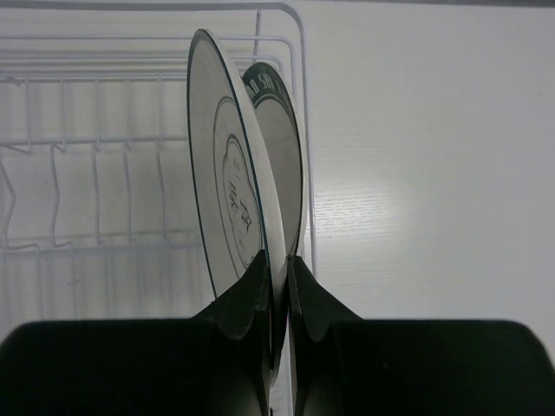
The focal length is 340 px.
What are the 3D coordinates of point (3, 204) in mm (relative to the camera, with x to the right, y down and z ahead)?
(-279, -7, 336)

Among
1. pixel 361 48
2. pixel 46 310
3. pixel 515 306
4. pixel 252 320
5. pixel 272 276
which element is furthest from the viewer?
pixel 515 306

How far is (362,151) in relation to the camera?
38.3 centimetres

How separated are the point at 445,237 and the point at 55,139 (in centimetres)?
43.5

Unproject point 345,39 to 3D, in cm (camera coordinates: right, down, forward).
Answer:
(6.9, -19.4, 38.1)

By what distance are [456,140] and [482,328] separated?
0.418 meters

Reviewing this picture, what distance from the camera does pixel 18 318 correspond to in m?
0.339

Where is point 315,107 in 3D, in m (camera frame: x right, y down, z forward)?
(0.035, -0.115, 0.376)

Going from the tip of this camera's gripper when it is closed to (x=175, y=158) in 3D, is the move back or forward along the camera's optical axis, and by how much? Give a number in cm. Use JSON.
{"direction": "forward", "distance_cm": 20.9}

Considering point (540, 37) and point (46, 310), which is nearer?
point (46, 310)

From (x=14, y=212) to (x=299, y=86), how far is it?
0.321m

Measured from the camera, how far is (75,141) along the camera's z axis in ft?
1.126

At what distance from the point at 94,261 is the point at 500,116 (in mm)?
486

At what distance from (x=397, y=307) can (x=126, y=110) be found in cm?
36.6

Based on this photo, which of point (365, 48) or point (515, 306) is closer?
point (365, 48)

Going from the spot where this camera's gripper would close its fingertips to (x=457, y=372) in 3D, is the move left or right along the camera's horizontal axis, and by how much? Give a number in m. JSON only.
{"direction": "right", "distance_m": 0.018}

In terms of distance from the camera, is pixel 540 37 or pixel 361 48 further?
pixel 540 37

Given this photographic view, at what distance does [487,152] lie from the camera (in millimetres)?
402

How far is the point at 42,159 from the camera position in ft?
1.119

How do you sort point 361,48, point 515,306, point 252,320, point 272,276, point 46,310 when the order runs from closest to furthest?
point 252,320, point 272,276, point 46,310, point 361,48, point 515,306

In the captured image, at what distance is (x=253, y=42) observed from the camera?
36.8cm

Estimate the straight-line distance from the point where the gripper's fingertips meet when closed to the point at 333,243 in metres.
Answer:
0.238

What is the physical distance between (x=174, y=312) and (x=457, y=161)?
361 mm

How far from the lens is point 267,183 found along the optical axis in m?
0.123

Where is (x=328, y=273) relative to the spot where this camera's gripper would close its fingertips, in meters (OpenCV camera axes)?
(0.052, 0.046, 0.230)

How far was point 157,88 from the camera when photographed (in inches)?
13.97

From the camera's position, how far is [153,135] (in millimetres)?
354
